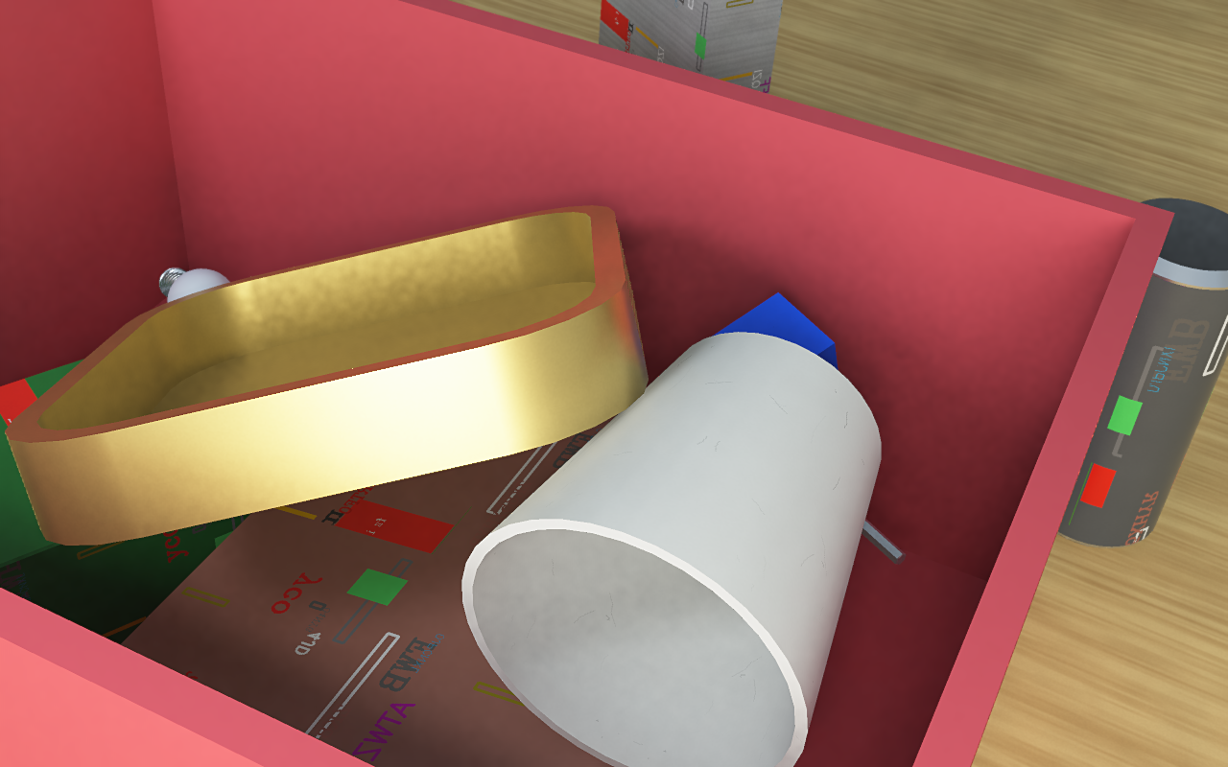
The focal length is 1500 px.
Has the surface at column 589, row 234 got more than 800 millimetres of space between it and the camera?
1: Yes
2: No
Answer: 2
Give me the range from the camera to the tray near column 344, row 407.
1: 359 millimetres
2: 646 millimetres
Answer: 1
What depth would a depth sensor at the camera report for the cup near column 716, row 503?
1: 336 millimetres
2: 90 millimetres
3: 174 millimetres
Answer: 1
Give an estimate of the distance between the surface at column 44, row 384 and the cup near column 716, row 503.
1: 291 millimetres
2: 149 millimetres
3: 106 millimetres
4: 208 millimetres
Answer: 1
Camera distance of the surface at column 864, row 539?
1: 373 millimetres
2: 902 millimetres
3: 580 millimetres
Answer: 3
Estimate, in the real 3D scene, the distance from the surface at column 134, row 396 to the tray near column 344, row 407.
1: 136 millimetres
2: 79 millimetres
3: 235 millimetres
4: 46 millimetres
Answer: 1
Give me the range from the camera to the surface at column 44, row 384.
1: 523 millimetres
2: 1761 millimetres
3: 784 millimetres
4: 1175 millimetres
Answer: 1
Measure the straight-line distance from the surface at column 1208, row 652 to the surface at column 864, row 539.
1: 61 millimetres
2: 279 millimetres
3: 131 millimetres
Answer: 3
